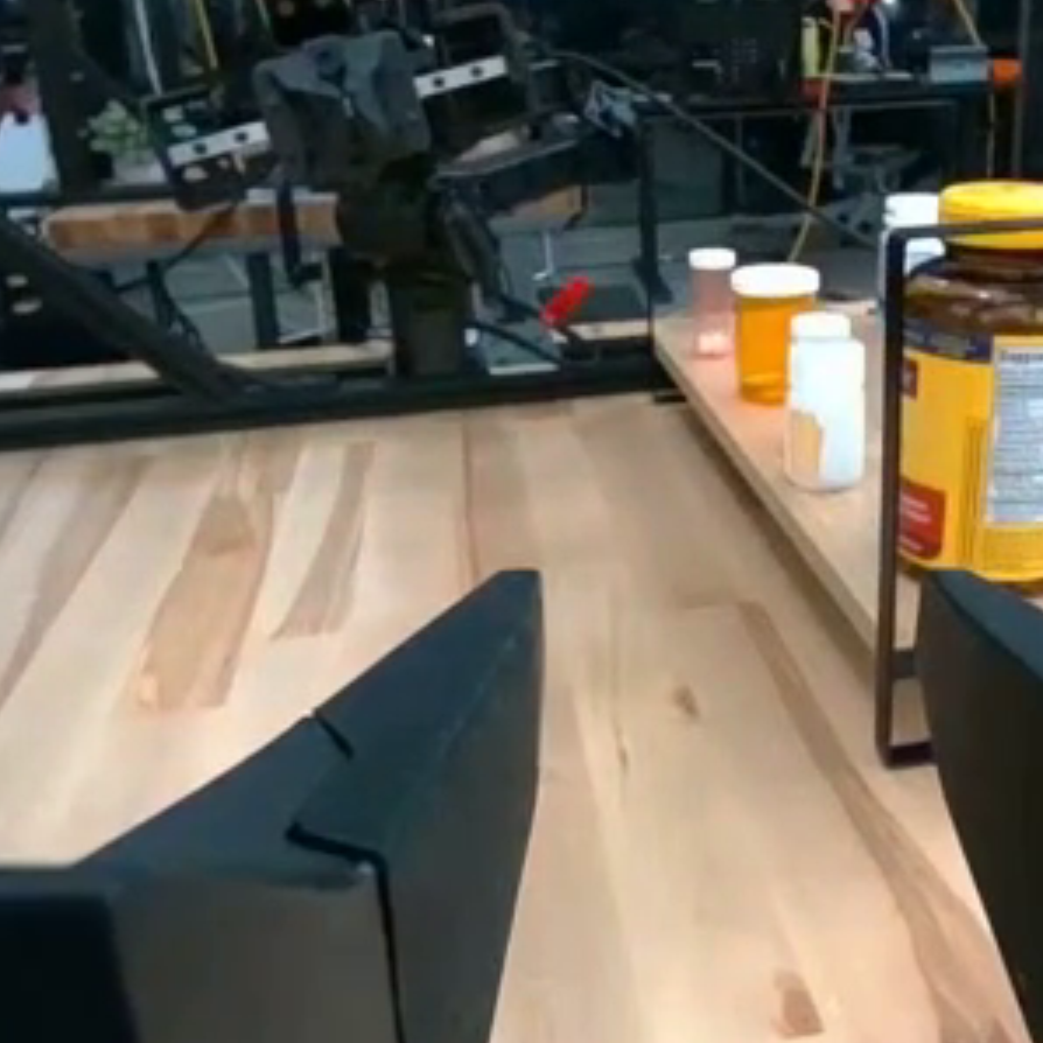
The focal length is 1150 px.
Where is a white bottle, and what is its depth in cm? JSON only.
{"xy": [824, 414], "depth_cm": 48.0}
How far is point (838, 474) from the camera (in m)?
0.489
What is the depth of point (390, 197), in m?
0.678
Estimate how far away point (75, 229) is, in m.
1.665
